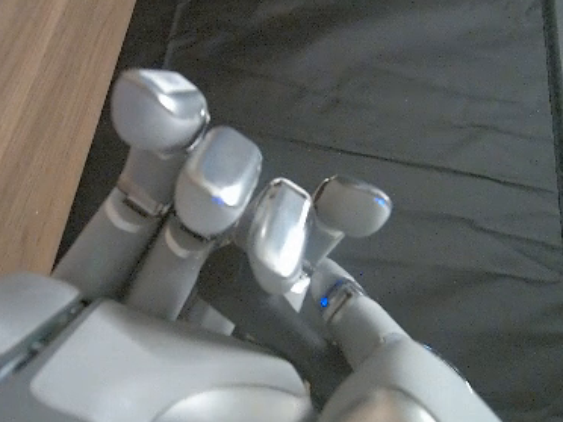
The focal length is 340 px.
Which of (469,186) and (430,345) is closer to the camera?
(430,345)

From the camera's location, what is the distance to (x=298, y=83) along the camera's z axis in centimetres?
63.2

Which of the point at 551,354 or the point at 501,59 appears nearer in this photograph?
the point at 551,354

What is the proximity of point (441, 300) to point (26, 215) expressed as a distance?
60.4 centimetres

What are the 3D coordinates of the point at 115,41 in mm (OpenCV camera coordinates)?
(-269, -251, 533)

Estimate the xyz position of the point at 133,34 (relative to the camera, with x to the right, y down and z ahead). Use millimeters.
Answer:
(-257, -281, 576)

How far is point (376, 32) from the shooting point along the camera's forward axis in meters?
0.717

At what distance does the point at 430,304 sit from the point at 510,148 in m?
0.346

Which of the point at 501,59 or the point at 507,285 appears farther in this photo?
the point at 501,59

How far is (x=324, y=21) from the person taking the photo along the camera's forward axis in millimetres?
692

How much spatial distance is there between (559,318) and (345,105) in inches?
19.67

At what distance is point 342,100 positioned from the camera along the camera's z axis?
0.646m

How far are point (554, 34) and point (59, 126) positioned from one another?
1004mm

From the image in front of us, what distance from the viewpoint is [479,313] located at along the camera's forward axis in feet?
1.934

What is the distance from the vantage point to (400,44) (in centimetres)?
72.4

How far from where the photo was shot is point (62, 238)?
17.19 inches

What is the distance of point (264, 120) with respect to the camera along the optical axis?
1.931 ft

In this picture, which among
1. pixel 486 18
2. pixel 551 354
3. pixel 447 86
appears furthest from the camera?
pixel 486 18

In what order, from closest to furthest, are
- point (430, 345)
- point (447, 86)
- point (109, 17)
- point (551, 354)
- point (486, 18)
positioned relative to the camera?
point (109, 17) → point (430, 345) → point (551, 354) → point (447, 86) → point (486, 18)

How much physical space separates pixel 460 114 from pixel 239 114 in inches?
16.92

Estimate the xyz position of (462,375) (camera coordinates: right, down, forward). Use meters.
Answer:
(0.278, 0.240, 0.548)

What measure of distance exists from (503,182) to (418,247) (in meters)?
0.224

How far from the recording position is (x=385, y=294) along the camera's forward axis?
21.77 inches
